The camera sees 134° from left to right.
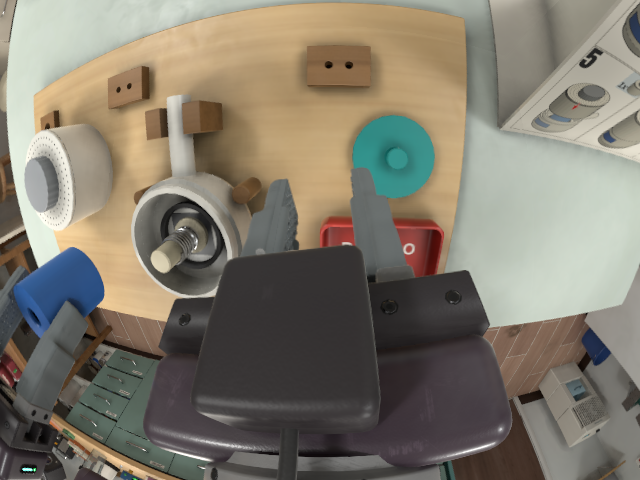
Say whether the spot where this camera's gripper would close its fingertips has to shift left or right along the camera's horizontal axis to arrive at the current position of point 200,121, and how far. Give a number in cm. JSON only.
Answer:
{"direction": "left", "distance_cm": 9.1}

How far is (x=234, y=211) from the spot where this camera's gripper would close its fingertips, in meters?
0.087

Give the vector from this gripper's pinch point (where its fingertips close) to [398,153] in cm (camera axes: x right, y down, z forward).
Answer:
(6.0, -4.2, 4.7)

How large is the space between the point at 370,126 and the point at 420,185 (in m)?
0.067

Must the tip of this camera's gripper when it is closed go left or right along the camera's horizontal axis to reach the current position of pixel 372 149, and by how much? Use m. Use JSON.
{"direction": "right", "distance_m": 0.042}

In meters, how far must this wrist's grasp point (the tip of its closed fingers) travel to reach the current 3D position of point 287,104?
0.107

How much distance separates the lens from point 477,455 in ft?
4.355

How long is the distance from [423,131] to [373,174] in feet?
0.188

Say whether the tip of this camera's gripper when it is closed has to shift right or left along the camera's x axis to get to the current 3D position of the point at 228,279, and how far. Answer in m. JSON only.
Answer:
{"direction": "left", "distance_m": 0.021}

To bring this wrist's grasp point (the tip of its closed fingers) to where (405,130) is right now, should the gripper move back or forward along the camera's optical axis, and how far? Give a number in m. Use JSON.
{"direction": "forward", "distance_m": 0.049}

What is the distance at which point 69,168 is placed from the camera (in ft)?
0.579

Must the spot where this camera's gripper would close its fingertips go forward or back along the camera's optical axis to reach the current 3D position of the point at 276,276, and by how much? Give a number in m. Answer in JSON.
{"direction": "back", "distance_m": 0.103}

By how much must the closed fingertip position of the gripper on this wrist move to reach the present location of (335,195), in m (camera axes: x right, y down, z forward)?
(0.012, -0.013, 0.084)

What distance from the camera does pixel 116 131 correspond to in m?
0.222

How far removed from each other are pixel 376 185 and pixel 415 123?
63 millimetres

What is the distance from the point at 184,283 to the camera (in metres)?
0.237

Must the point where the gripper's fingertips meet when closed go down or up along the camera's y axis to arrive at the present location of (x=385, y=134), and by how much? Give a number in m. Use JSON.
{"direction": "up", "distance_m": 0.060}

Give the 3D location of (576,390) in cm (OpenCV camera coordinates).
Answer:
(211.3, 124.0, 127.9)

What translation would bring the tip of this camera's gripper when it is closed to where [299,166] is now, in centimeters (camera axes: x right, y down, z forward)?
(-2.0, -3.7, 7.6)

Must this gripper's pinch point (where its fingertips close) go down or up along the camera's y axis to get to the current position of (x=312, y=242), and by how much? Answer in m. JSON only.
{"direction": "down", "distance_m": 0.029}
